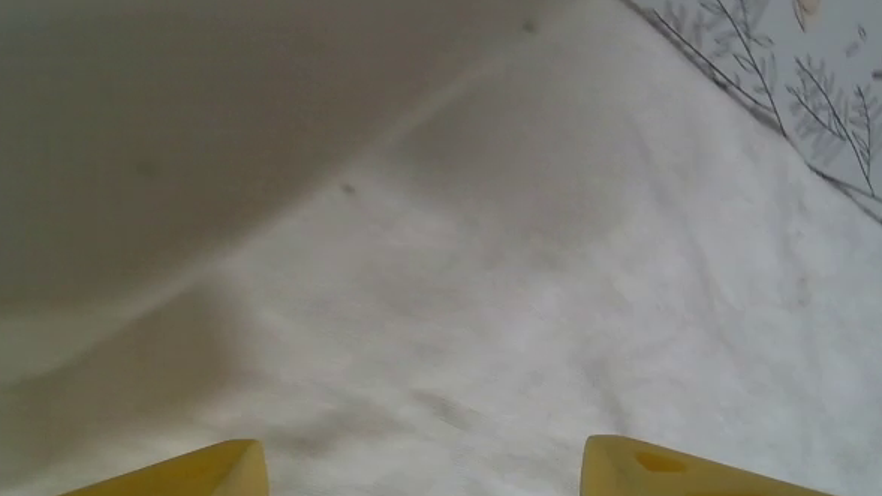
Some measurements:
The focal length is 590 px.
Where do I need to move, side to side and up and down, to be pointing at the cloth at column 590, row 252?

3.9 cm right, then 1.2 cm up

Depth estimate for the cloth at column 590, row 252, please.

~13.6 cm

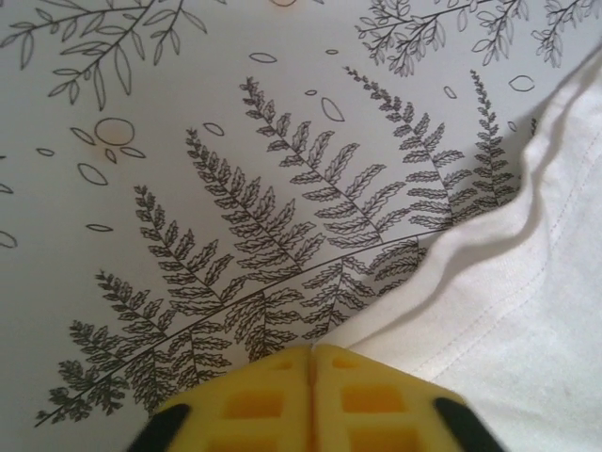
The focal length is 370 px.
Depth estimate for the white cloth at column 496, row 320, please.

~11.4 cm

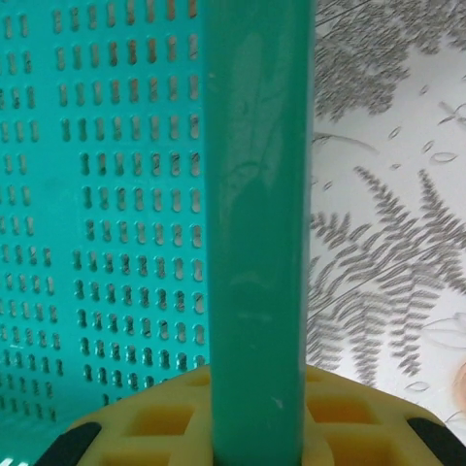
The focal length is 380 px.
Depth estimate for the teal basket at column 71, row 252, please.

~18.2 cm

